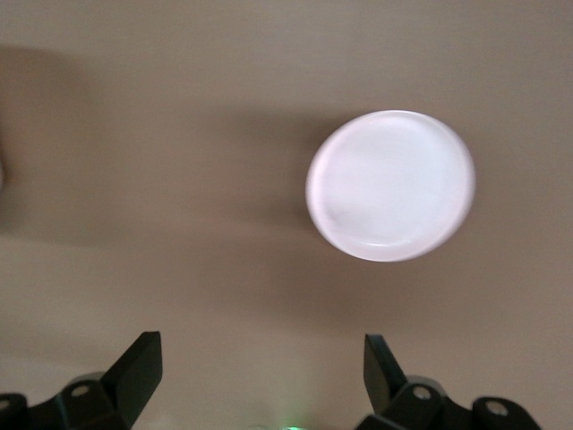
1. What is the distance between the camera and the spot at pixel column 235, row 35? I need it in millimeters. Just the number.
374
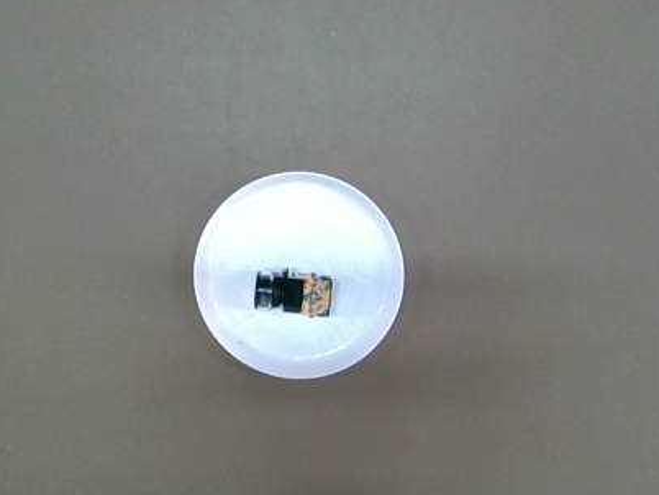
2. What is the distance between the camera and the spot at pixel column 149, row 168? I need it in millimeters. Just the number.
562
